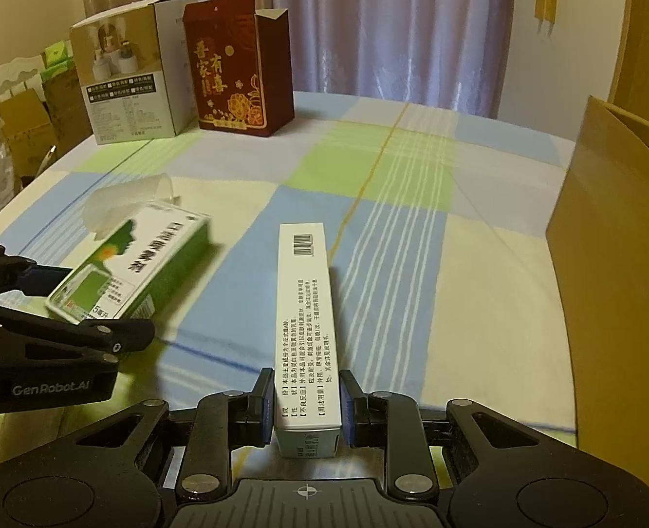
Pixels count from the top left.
Does the gap between the lens and the spot at pixel (436, 146) exceed 170 mm?
Options: No | Yes
Answer:
Yes
Along the viewing direction, how far away is the spot at pixel (550, 400)?
Options: 90 mm | 165 mm | 50 mm
Answer:
165 mm
Tell me which of the spot at pixel (134, 107) and the spot at pixel (379, 453) is more distant from the lens.
Options: the spot at pixel (134, 107) | the spot at pixel (379, 453)
Answer:
the spot at pixel (134, 107)
